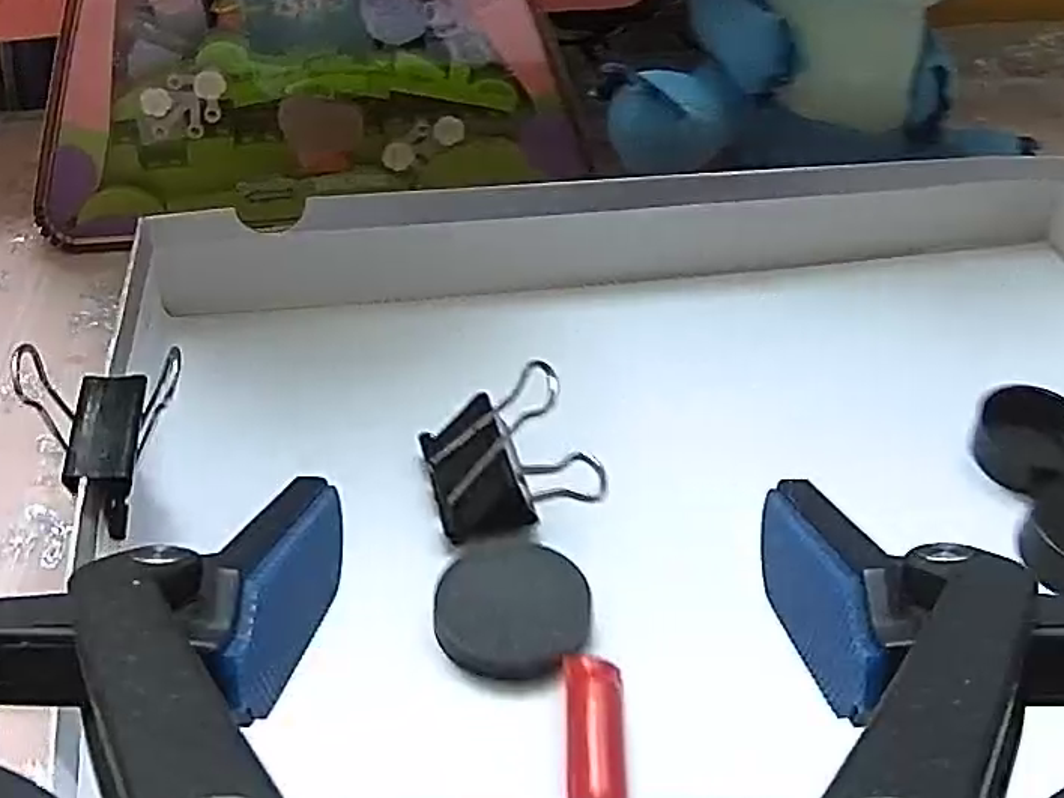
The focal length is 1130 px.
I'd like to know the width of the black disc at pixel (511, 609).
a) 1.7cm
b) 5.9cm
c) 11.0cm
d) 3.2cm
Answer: d)
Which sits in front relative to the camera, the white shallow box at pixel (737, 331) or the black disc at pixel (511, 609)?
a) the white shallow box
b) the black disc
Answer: b)
